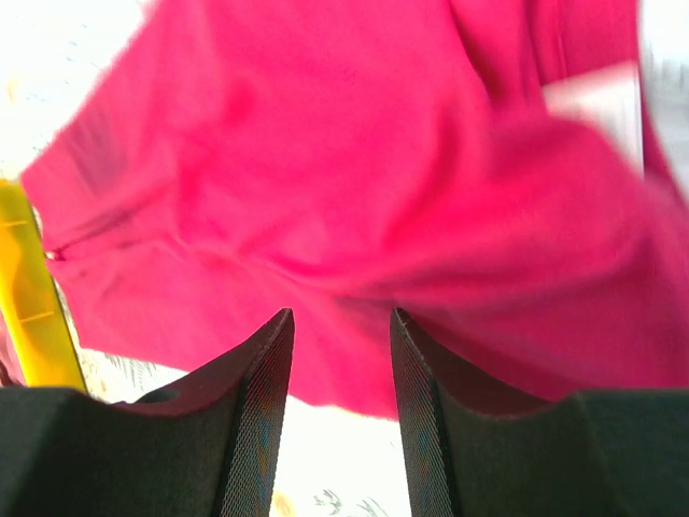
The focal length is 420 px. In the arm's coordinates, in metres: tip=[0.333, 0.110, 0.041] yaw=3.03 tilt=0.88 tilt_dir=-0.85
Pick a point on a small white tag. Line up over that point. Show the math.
Small white tag: at (601, 97)
Going straight down, the gripper lands at: (373, 302)
Offset right in the picture ≈ 0.064 m
Offset up in the picture ≈ 0.072 m
Picture right, in the arm's axes = (cos(yaw), sin(yaw)) = (cos(3.03), sin(3.03)) = (-0.994, 0.111)
Picture up, in the arm's axes = (-sin(yaw), cos(yaw)) = (-0.111, -0.994)
Move = offset right × picture right + offset up × picture up = 0.064 × (-0.994, 0.111) + 0.072 × (-0.111, -0.994) = (-0.072, -0.064) m
New position = tip + move = (0.333, 0.110) + (-0.072, -0.064) = (0.261, 0.046) m
Length of the move = √((-0.072)² + (-0.064)²) = 0.096 m
Lined up to begin with (within 0.02 m)? 0.096 ≥ 0.02, so no
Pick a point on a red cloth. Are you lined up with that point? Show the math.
Red cloth: at (340, 162)
Going straight down, the gripper lands at: (373, 302)
Offset right in the picture ≈ -0.019 m
Offset up in the picture ≈ 0.051 m
Picture right, in the arm's axes = (cos(yaw), sin(yaw)) = (cos(3.03), sin(3.03)) = (-0.994, 0.111)
Picture up, in the arm's axes = (-sin(yaw), cos(yaw)) = (-0.111, -0.994)
Move = offset right × picture right + offset up × picture up = -0.019 × (-0.994, 0.111) + 0.051 × (-0.111, -0.994) = (0.013, -0.053) m
New position = tip + move = (0.333, 0.110) + (0.013, -0.053) = (0.346, 0.057) m
Length of the move = √(0.013² + (-0.053)²) = 0.055 m
Lined up (within 0.02 m)? 0.055 ≥ 0.02, so no
